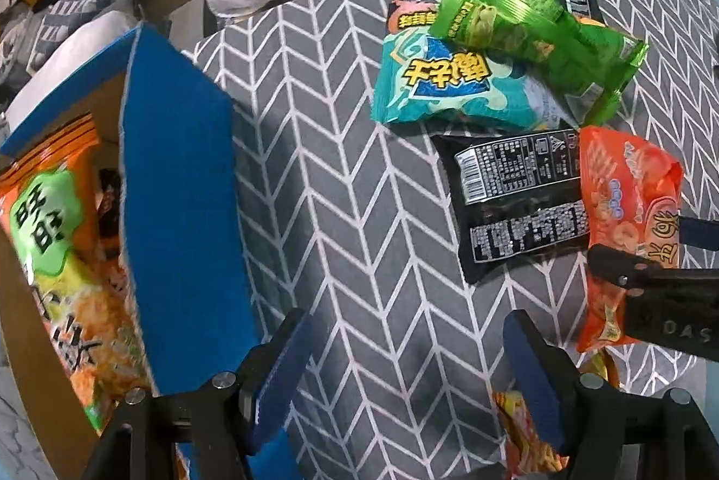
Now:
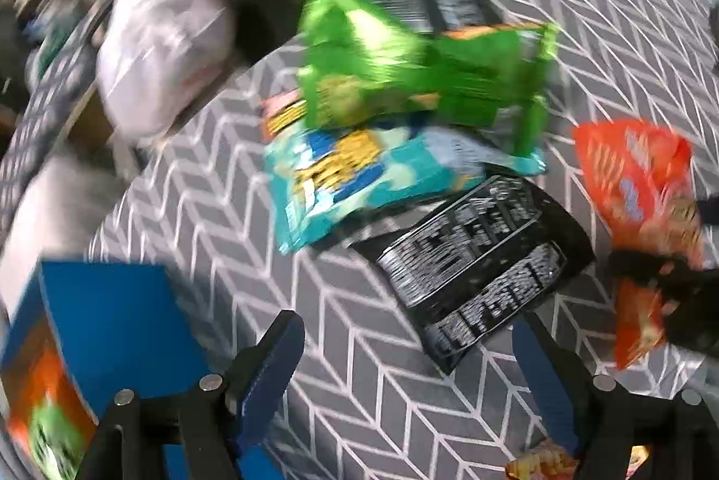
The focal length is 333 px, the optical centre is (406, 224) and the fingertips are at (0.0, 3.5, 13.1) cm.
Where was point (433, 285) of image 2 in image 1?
[497, 190]
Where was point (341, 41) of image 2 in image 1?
out of view
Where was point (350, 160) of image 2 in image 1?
[460, 71]
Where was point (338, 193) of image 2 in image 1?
[442, 91]
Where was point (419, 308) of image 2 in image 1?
[474, 208]
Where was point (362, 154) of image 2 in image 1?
[471, 70]
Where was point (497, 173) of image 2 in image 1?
[572, 128]
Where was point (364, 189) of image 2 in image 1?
[465, 96]
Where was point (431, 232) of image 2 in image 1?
[511, 147]
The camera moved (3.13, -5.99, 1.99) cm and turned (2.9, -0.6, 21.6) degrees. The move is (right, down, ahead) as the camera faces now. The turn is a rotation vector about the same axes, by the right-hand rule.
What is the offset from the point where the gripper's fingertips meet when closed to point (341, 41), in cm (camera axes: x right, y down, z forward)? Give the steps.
In image 1: out of view, so can't triangulate
Depth by eye ≈ 14.5 cm
Right of the camera ≈ -3.2 cm
Down from the camera ≈ -9.1 cm
Offset = (right, down, depth) - fingertips = (-3.2, -9.1, 14.5) - (0.0, 3.5, 13.1) = (-3.2, -12.6, 1.4) cm
Between the fingers? no
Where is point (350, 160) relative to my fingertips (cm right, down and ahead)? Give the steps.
In image 1: (460, 71)
Lens distortion: too large to triangulate
Depth by eye ≈ 18.6 cm
Right of the camera = (x - centre x) × depth / focal length = (350 - 406) × 18.6 / 333 = -3.1 cm
Down from the camera = (y - centre y) × depth / focal length = (160 - 224) × 18.6 / 333 = -3.6 cm
Offset = (right, down, depth) - fingertips = (-3.1, -3.6, 18.6) - (0.0, 3.5, 13.1) = (-3.1, -7.1, 5.5) cm
Between the fingers? no
